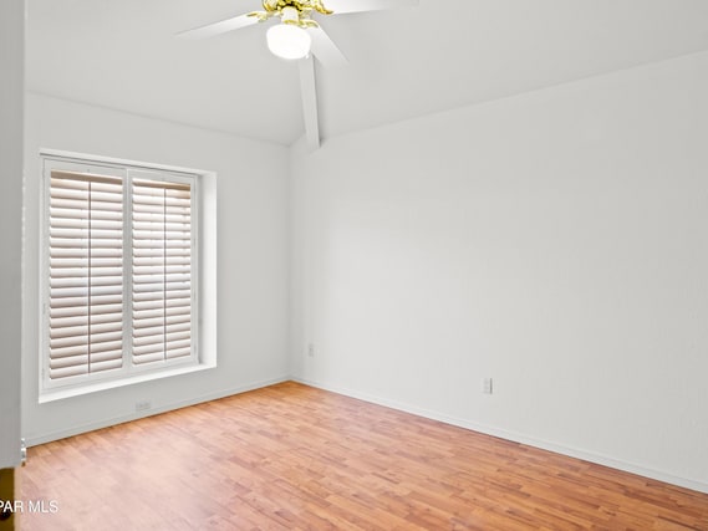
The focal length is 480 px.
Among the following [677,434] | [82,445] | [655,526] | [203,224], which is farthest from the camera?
[203,224]

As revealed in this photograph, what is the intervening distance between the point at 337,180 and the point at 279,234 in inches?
35.6

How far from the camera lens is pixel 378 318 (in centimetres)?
440

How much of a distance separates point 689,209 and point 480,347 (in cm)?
168

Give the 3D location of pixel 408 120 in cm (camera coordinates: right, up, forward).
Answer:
(48, 128, 417)

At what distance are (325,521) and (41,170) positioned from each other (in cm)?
319

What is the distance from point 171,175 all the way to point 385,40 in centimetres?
231

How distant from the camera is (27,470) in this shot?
3090mm

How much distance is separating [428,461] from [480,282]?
1.38 meters

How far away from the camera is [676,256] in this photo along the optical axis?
2.80m

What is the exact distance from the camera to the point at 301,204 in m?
5.11

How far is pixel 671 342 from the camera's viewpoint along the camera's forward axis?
9.25ft

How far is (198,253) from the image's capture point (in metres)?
4.69

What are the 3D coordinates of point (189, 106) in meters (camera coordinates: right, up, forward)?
(-1.40, 1.36, 4.11)

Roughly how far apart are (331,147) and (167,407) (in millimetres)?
2882

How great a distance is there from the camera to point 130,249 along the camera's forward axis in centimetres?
417

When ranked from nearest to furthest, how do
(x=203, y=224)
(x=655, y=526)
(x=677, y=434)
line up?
(x=655, y=526), (x=677, y=434), (x=203, y=224)

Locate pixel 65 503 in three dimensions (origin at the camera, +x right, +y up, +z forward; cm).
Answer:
(-159, -131, 269)

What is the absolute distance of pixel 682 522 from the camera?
238 cm

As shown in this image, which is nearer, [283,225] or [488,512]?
[488,512]

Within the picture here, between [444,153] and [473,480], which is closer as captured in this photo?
[473,480]

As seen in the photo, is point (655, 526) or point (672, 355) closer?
point (655, 526)

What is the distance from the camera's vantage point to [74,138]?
367cm
